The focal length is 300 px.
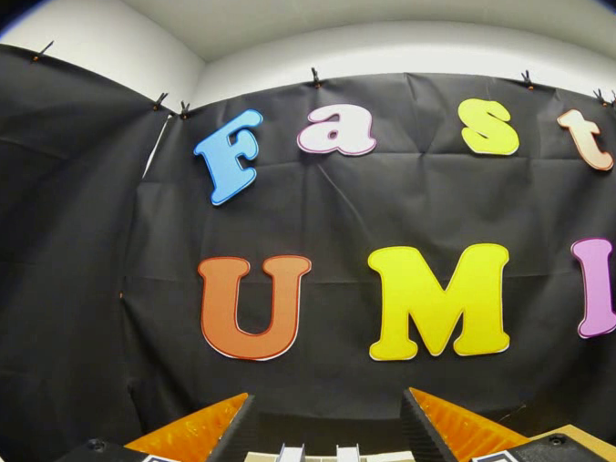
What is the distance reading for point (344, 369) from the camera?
0.550 metres

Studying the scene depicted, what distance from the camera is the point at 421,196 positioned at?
62.8 cm

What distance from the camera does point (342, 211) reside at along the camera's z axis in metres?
0.663

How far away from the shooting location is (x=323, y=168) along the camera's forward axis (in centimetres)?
71.8

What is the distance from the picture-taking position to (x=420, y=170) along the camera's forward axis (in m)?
0.651

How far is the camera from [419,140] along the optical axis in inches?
26.84

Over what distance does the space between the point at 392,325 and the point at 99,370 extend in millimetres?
767

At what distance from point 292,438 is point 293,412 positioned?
0.302 feet

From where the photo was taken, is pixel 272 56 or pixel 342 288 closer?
pixel 342 288

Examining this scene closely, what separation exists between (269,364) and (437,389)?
0.392 metres

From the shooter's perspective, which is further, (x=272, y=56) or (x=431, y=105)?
(x=272, y=56)

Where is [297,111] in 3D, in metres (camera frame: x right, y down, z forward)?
(-0.037, -0.421, 0.824)

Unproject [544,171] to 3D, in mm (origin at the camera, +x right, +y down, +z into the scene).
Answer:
(594, -205, 546)

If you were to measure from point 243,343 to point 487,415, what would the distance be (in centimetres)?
63.2

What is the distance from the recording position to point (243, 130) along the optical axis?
2.729ft

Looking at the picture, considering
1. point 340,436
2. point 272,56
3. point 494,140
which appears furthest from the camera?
point 272,56

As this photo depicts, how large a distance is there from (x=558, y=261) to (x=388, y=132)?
56.6cm

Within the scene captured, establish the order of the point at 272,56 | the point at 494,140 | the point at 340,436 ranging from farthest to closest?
the point at 272,56, the point at 494,140, the point at 340,436

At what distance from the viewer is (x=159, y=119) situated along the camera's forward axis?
2.954ft

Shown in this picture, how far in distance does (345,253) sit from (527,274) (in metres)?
0.428

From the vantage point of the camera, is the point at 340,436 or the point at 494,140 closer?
the point at 340,436

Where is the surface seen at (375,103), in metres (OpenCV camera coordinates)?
(0.190, -0.438, 0.768)

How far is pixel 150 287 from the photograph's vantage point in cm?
68.7
